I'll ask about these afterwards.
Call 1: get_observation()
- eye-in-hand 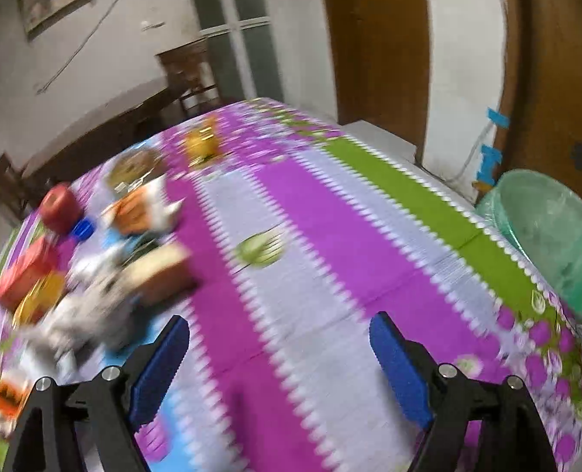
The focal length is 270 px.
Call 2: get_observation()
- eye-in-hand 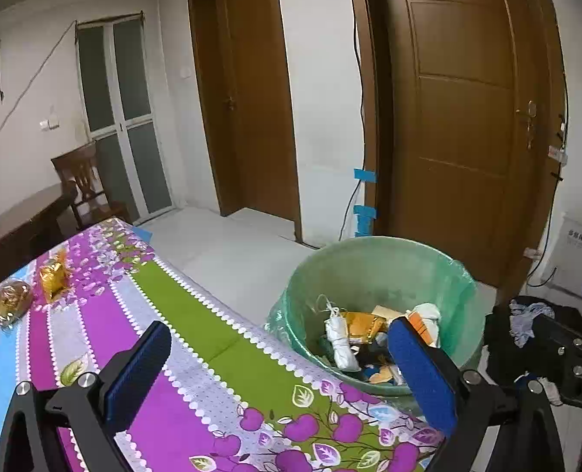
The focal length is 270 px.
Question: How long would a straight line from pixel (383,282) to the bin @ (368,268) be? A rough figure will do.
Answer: 0.04 m.

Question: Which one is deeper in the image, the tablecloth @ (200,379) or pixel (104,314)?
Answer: Pixel (104,314).

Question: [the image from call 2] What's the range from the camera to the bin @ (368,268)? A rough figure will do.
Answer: 0.41 m.

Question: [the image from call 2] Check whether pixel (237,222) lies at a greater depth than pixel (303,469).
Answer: Yep.

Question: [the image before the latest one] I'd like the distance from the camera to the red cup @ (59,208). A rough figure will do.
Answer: 0.27 m.

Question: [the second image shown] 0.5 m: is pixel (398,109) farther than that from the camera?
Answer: Yep.

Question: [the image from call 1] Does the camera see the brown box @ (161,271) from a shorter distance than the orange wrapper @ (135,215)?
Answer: Yep.

